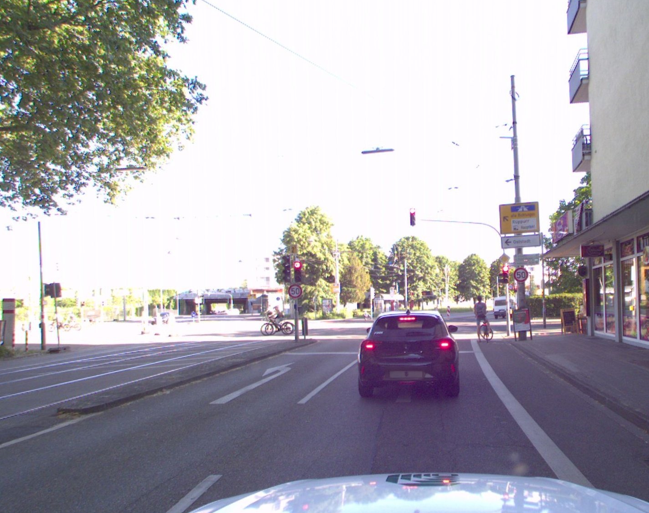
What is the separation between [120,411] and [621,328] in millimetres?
12837

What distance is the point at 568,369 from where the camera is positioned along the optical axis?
8.02 meters

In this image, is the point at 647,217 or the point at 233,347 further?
the point at 233,347

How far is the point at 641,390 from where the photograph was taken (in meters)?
5.73

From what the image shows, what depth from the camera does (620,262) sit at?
12043 millimetres

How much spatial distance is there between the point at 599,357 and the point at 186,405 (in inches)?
343

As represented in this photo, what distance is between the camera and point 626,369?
7322mm

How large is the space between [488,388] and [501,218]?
11022 millimetres

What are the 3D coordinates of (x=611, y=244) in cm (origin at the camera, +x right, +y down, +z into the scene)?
(926, -46, 1284)

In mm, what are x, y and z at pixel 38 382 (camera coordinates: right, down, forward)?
(-6054, 2793, 10919)

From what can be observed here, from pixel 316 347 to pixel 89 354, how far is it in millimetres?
8469

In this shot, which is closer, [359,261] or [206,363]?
[206,363]

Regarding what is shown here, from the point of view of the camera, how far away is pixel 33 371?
13363 millimetres

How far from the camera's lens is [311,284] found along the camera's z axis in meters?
63.8

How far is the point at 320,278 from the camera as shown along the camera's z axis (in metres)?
62.1

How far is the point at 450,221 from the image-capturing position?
2035 centimetres

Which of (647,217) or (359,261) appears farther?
(359,261)

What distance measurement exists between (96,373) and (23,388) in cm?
197

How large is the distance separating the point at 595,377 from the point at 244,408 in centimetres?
601

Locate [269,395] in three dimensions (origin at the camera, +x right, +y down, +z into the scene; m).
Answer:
(-0.89, 2.38, 7.79)

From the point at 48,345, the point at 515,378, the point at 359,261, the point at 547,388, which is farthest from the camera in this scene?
the point at 359,261

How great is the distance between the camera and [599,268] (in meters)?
14.9

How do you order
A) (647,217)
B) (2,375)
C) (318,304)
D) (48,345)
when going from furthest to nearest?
(318,304) → (48,345) → (2,375) → (647,217)
